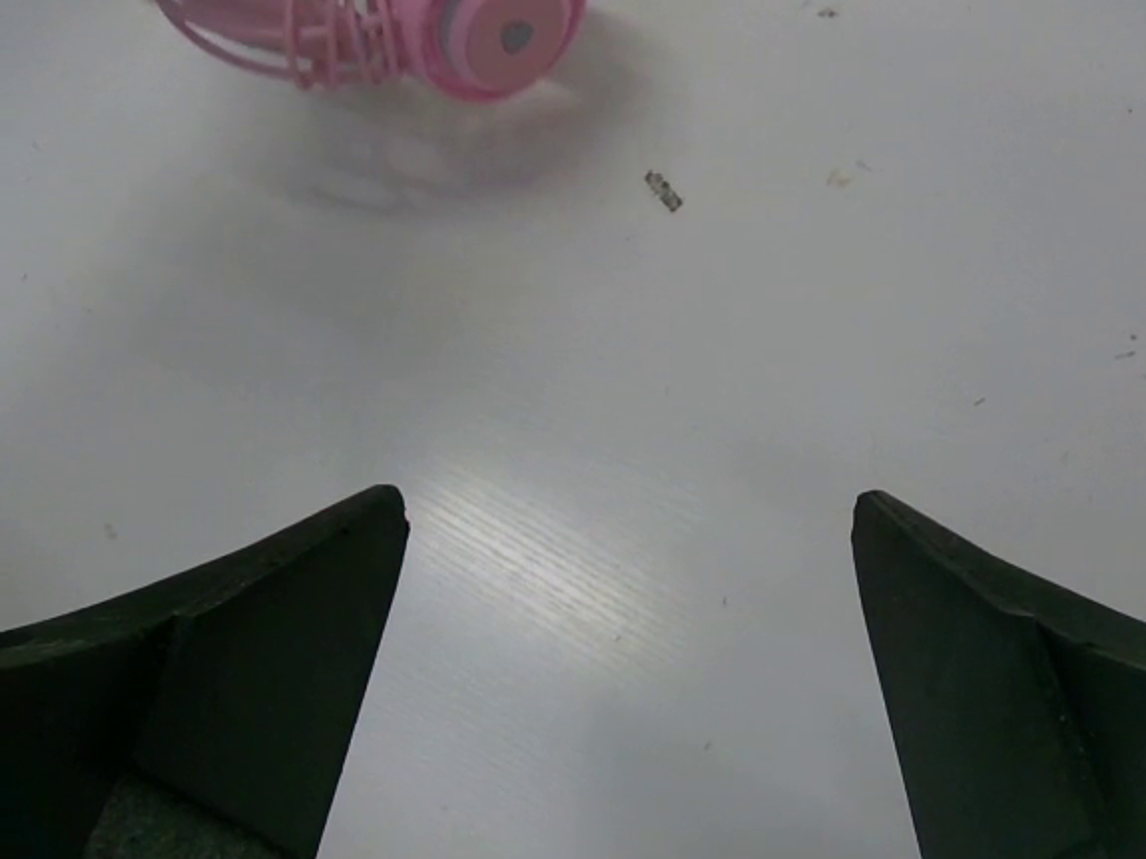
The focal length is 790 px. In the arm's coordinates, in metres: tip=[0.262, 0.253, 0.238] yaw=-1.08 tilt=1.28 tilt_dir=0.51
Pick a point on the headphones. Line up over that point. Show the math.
Headphones: pixel (471, 14)
Going straight down, the gripper lands at: (685, 644)
Offset right in the image: about -0.086 m
Offset up in the image: about 0.257 m
Image right, in the arm's axes = (cos(yaw), sin(yaw)) = (cos(-1.08), sin(-1.08)) = (0.471, -0.882)
Image up, in the arm's axes = (-sin(yaw), cos(yaw)) = (0.882, 0.471)
Move = offset right * image right + offset up * image up = -0.086 * (0.471, -0.882) + 0.257 * (0.882, 0.471) = (0.186, 0.197) m
Goal = tip + move = (0.262, 0.253) + (0.186, 0.197) = (0.448, 0.450) m
Length of the move = sqrt(0.186^2 + 0.197^2) = 0.271 m
Lined up before moving (within 0.02 m)? 0.271 >= 0.02, so no
